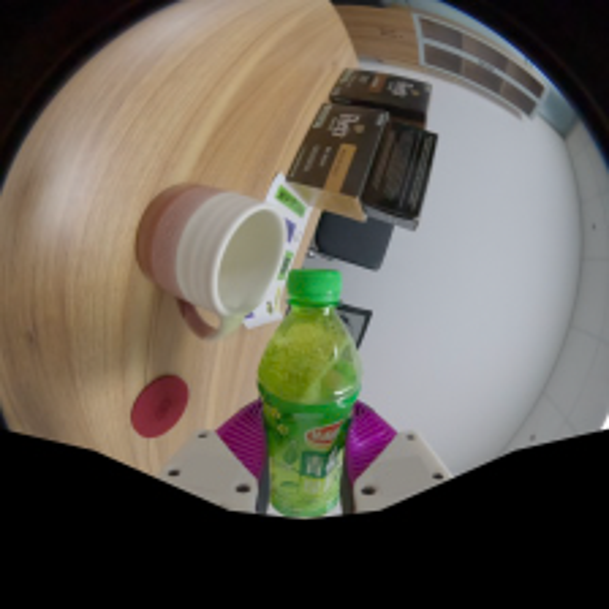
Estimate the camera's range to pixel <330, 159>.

Approximately 25 centimetres.

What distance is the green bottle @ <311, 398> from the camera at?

Close to 9 centimetres.

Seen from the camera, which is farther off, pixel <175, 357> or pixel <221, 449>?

pixel <175, 357>

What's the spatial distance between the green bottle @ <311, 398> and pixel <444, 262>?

Best guess: 153 centimetres.

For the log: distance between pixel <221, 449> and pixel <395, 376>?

Just about 163 centimetres.

